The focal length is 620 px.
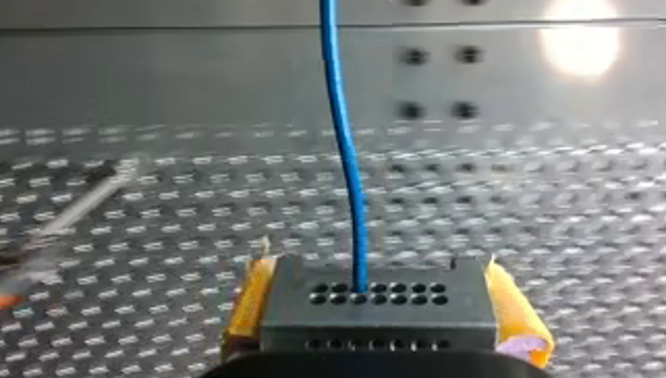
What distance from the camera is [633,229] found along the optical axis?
36.8cm

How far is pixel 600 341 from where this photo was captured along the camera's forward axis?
1.273 ft

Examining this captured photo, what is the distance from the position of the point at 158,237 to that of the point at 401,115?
6.24 inches

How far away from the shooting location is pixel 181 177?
36.3 centimetres

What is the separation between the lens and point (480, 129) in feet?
1.16

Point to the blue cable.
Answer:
(343, 136)

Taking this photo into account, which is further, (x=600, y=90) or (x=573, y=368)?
(x=573, y=368)

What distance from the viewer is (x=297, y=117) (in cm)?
35.2

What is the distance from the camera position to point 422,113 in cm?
35.0

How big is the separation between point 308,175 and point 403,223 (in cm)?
6.3

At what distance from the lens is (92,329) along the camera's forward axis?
38.9cm

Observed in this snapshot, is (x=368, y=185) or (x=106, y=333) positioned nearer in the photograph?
(x=368, y=185)

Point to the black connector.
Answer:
(378, 310)

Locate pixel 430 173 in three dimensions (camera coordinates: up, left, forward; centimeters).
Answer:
(0.9, -5.7, 36.2)

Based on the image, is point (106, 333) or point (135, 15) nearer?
point (135, 15)

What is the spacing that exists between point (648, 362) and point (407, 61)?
249 mm

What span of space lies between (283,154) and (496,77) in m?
0.13

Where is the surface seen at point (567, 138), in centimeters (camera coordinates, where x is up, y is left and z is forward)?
(2.9, -13.5, 35.2)

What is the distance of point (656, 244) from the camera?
36.9 cm
